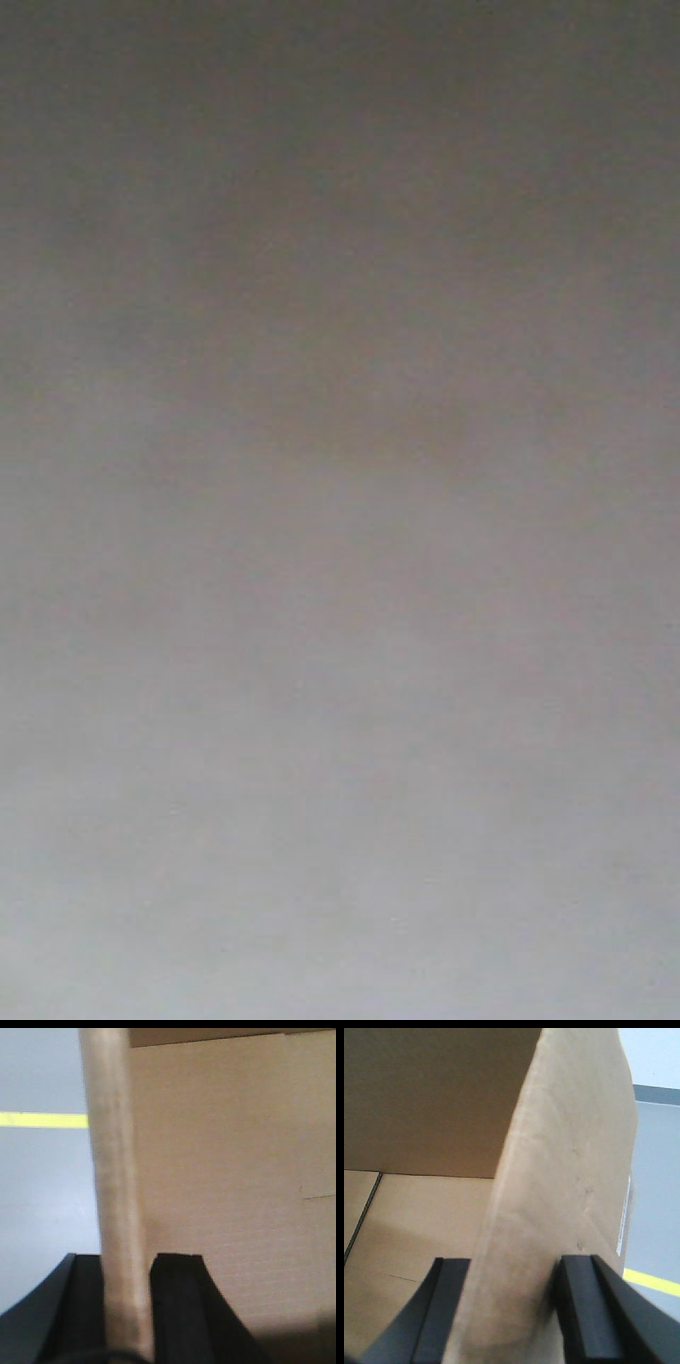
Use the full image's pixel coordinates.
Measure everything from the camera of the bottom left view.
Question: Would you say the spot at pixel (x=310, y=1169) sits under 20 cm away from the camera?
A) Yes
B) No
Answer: B) No

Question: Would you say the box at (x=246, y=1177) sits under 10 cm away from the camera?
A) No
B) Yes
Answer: A) No

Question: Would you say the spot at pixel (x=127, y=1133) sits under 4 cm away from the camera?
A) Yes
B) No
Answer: B) No

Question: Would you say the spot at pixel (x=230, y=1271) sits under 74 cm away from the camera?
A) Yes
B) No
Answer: A) Yes

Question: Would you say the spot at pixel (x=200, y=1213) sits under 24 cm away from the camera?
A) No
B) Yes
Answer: A) No

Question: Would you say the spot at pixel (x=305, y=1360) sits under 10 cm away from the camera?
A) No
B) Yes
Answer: A) No

